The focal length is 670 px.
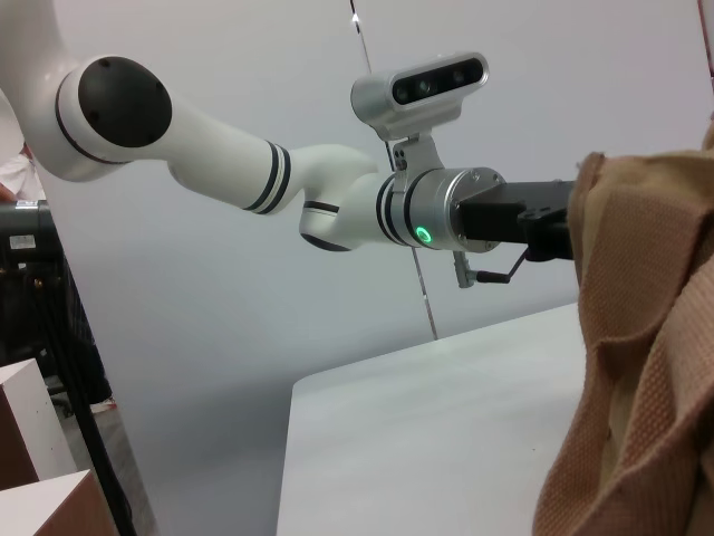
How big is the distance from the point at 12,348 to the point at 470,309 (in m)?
2.845

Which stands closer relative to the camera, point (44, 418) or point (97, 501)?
point (97, 501)

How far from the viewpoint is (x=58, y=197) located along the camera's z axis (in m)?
0.786

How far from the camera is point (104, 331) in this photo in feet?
2.673

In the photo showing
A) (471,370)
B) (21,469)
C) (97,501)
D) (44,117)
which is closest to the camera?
(44,117)

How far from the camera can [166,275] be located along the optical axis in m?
0.817

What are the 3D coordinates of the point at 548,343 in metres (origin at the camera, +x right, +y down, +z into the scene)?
(0.213, 0.085, 0.784)

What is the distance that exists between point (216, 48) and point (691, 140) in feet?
1.976

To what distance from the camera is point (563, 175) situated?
86.6cm

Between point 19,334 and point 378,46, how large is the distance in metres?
2.840

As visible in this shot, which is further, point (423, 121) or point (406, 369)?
point (406, 369)

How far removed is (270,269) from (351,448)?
0.277 meters

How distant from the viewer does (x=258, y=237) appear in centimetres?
82.7

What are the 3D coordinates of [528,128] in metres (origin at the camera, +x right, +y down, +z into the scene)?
(0.205, -0.176, 0.849)

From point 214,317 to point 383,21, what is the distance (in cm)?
40.9

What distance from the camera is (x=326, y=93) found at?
2.658 feet

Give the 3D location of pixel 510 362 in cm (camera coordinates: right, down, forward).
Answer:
(16.3, 10.4, 75.8)

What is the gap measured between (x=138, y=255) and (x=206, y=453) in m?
0.264

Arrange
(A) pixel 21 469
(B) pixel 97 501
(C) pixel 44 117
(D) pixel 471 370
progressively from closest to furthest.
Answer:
(C) pixel 44 117 < (D) pixel 471 370 < (B) pixel 97 501 < (A) pixel 21 469

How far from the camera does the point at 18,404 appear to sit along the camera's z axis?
2.723 metres

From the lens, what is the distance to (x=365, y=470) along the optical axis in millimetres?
594

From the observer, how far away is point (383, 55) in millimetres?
810
